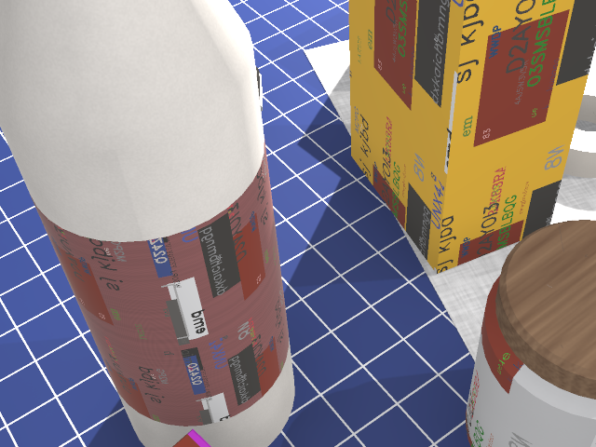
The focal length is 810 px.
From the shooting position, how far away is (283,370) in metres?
0.331

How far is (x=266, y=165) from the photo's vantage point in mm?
262

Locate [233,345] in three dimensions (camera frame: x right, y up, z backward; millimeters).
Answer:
(-23, -43, -284)

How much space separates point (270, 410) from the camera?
333 mm

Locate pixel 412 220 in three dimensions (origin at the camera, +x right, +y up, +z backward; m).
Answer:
(0.058, 0.002, -0.412)

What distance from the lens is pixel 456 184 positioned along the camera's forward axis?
14.23 inches

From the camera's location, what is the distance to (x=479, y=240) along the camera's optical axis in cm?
40.0

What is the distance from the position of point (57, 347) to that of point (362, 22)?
21.5 cm

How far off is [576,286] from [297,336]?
0.152 meters

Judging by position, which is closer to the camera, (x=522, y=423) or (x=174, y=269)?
(x=174, y=269)

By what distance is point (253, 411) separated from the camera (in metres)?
0.322

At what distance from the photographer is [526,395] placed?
27.1cm

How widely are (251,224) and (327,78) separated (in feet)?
0.920

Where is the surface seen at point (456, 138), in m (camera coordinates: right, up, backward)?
(0.067, 0.036, -0.339)

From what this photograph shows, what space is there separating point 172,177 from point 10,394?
20.8cm

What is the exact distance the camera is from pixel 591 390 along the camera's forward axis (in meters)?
0.255

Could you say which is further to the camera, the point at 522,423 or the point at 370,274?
the point at 370,274

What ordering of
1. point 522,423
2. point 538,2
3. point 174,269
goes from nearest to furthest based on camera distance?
point 174,269, point 522,423, point 538,2

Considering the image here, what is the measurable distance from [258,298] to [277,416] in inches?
3.32

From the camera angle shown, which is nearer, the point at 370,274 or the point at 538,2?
the point at 538,2

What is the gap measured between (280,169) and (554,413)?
0.240 m

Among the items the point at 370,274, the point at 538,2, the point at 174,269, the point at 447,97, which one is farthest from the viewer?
the point at 370,274

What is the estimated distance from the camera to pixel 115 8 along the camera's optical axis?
7.58 inches
